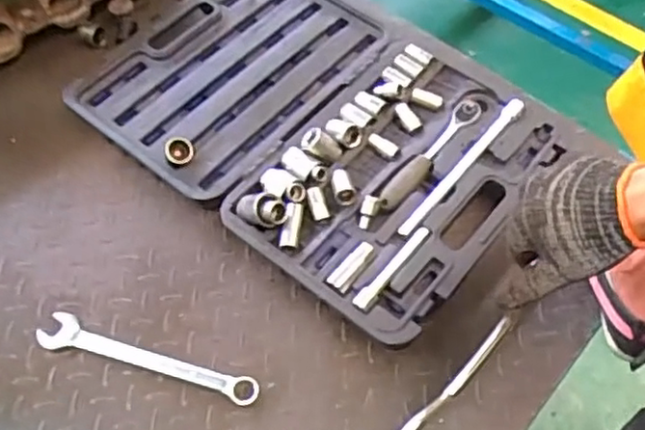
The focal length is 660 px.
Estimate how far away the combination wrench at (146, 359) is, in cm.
69.8
